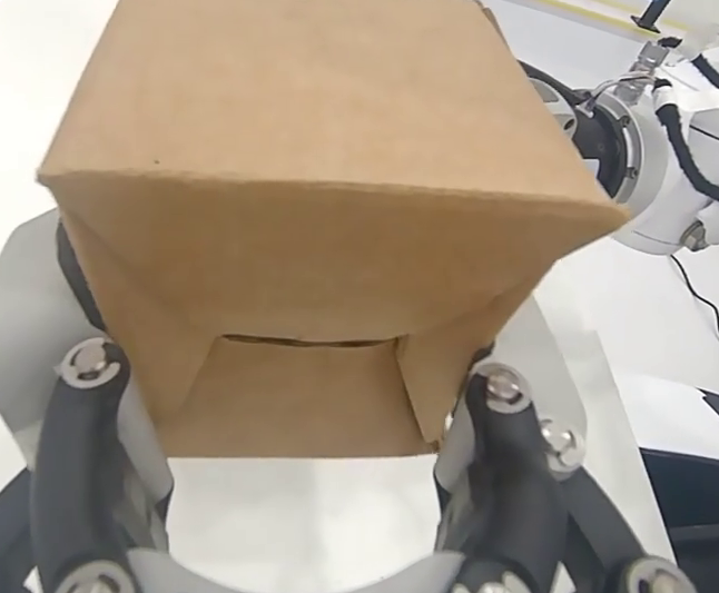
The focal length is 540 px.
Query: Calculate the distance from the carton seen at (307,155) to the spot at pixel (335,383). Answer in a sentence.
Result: From the carton seen at (307,155) to the spot at pixel (335,383) it is 70 millimeters.
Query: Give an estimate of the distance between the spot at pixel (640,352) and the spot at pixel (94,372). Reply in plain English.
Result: Straight-line distance, the spot at pixel (640,352) to the spot at pixel (94,372): 1481 millimeters.
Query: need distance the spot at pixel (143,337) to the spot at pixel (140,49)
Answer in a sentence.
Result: Between the spot at pixel (143,337) and the spot at pixel (140,49), the distance is 49 millimeters.
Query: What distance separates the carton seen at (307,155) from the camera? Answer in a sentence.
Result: Relative to the camera, the carton seen at (307,155) sits at a depth of 68 millimeters.
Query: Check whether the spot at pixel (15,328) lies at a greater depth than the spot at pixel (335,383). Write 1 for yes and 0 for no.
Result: 0
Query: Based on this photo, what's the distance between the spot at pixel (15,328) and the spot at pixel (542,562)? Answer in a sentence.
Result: The estimated distance from the spot at pixel (542,562) to the spot at pixel (15,328) is 91 millimeters.
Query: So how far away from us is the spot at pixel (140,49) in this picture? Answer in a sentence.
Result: Measured from the camera, the spot at pixel (140,49) is 79 millimeters away.
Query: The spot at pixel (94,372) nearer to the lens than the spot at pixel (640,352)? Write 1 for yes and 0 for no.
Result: 1
